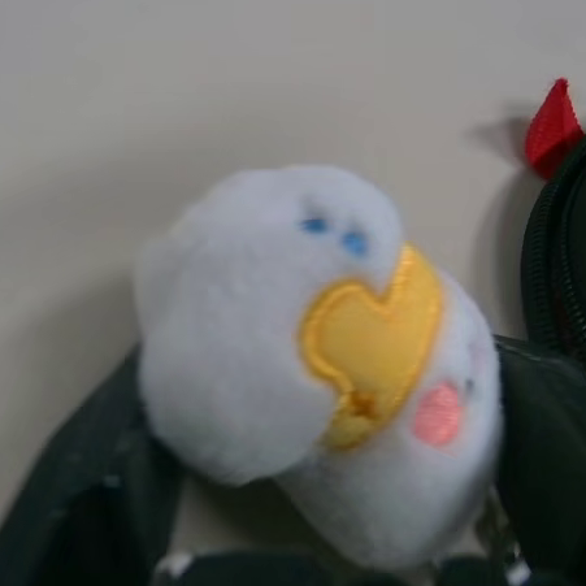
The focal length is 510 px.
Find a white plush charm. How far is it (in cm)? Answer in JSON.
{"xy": [315, 360], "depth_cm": 6.7}
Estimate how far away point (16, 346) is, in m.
0.105
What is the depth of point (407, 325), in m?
0.074
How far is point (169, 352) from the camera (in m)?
0.068
